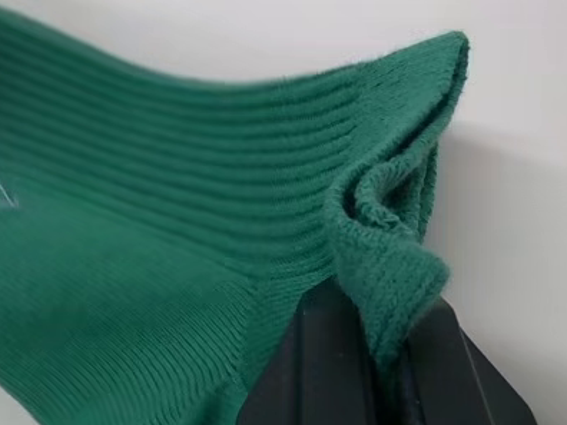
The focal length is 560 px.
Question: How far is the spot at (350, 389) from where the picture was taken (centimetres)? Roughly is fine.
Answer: 6 centimetres

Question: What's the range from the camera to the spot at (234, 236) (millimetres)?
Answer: 116 millimetres

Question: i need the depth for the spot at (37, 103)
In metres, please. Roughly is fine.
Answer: 0.15 metres

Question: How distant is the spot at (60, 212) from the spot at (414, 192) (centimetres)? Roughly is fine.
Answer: 8 centimetres

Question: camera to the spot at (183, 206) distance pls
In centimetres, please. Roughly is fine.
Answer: 12 centimetres

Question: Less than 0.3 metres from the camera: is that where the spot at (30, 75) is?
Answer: yes

